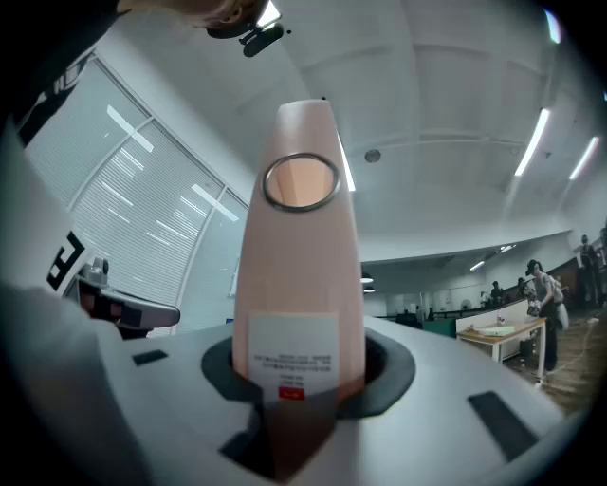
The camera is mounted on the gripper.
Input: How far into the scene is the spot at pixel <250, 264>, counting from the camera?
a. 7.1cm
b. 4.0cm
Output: a. 7.1cm
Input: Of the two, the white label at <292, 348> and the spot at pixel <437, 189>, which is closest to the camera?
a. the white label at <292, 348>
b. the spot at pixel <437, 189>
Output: a. the white label at <292, 348>
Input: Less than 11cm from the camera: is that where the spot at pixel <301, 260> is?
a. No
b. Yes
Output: b. Yes
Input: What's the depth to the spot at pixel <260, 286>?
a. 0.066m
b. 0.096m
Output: a. 0.066m
